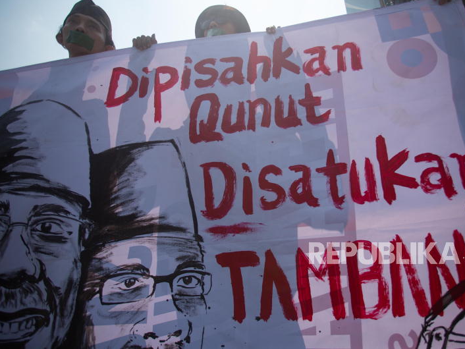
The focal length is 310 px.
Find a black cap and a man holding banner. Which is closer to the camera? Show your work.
Black cap: pixel (222, 9), depth ~ 121.8 cm
Man holding banner: pixel (85, 30), depth ~ 100.7 cm
Comparison: 100.7 < 121.8
Answer: man holding banner
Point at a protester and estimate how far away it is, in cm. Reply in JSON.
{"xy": [211, 26], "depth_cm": 114.7}
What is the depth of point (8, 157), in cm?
85.0
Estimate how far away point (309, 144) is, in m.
0.791
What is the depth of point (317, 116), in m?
0.810
